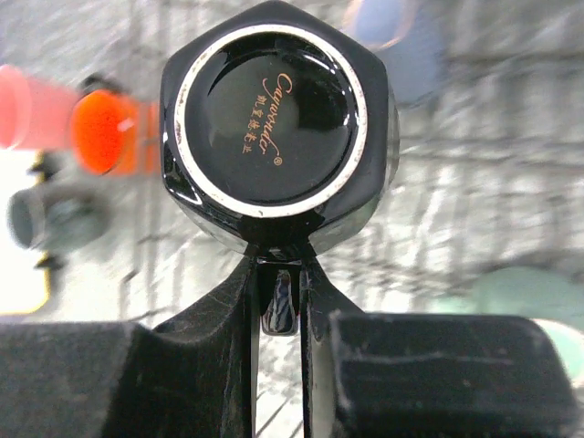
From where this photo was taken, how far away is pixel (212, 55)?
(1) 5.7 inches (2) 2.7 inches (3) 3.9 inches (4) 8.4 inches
3
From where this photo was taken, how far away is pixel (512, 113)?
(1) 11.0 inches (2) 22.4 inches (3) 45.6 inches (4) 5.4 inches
1
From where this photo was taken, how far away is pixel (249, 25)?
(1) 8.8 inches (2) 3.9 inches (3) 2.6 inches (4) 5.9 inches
2
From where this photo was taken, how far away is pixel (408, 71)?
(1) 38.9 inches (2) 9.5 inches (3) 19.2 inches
2
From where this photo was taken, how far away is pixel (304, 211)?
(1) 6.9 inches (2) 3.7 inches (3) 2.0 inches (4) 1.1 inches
2
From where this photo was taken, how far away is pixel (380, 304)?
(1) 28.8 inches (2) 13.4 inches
2
